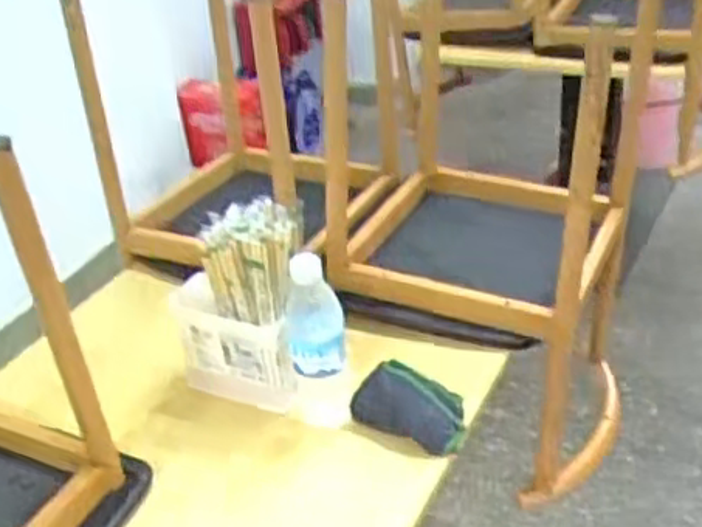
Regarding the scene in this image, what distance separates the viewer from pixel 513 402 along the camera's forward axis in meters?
2.032

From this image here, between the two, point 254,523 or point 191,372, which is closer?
point 254,523

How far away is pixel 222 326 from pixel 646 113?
175.4 centimetres

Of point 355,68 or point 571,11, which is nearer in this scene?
point 571,11

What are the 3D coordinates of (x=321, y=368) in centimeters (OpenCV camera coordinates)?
(-3.1, 10.9, 94.6)

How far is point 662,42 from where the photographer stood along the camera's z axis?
1674mm

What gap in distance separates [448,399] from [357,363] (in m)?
0.162

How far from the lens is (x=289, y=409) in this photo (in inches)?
39.61

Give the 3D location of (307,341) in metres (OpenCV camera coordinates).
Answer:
(-0.045, 0.082, 0.945)

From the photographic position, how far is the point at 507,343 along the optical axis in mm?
1070

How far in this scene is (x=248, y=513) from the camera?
933 mm

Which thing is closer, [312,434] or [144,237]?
[312,434]

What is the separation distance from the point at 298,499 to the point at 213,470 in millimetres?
95

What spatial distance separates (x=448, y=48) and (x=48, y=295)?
4.003 ft

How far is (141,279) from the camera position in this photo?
1262 millimetres

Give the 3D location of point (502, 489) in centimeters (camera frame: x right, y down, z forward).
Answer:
(30.1, 44.7, 179.1)

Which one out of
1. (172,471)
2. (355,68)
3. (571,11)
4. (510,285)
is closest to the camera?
(172,471)

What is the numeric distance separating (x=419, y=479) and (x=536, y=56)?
3.699 ft

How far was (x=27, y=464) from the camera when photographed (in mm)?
959

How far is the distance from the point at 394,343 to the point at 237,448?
0.237m

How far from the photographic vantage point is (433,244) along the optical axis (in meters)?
1.310

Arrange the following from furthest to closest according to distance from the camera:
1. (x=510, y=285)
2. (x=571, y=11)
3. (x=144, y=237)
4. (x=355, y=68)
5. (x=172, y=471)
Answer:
(x=355, y=68), (x=571, y=11), (x=510, y=285), (x=144, y=237), (x=172, y=471)

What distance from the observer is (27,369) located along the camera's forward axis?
4.129 feet
